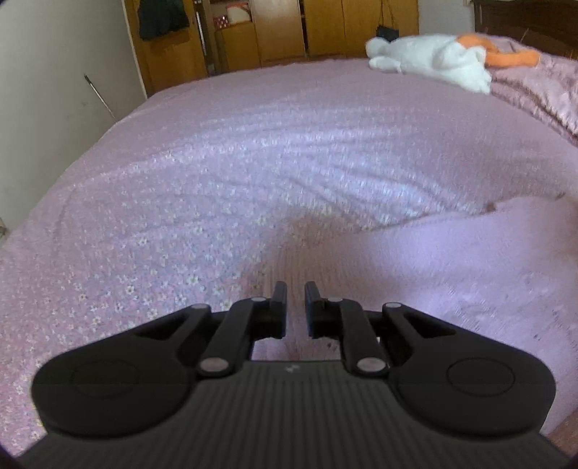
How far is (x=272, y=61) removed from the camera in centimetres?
209.9

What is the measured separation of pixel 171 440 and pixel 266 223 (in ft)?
0.758

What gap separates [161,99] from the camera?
2.720 ft

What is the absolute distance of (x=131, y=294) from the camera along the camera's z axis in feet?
0.678

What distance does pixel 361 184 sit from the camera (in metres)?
0.296

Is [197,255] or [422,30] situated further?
[422,30]

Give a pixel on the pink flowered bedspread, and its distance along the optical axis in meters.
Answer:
(202, 180), 0.335 meters

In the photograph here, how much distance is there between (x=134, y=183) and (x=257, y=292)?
0.293 meters

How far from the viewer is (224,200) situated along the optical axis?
0.298 meters

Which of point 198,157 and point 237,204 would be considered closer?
point 237,204

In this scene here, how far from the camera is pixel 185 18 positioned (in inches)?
70.27

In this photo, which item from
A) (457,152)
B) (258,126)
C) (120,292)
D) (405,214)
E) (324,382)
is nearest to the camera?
(324,382)

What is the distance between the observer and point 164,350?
62 millimetres

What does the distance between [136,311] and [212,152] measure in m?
0.278

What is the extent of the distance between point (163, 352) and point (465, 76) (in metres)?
0.951

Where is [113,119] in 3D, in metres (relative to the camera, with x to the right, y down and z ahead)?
(-1.567, -0.934, 1.802)

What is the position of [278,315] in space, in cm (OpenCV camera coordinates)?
(-0.6, 3.4, 9.9)

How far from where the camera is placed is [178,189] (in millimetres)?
326
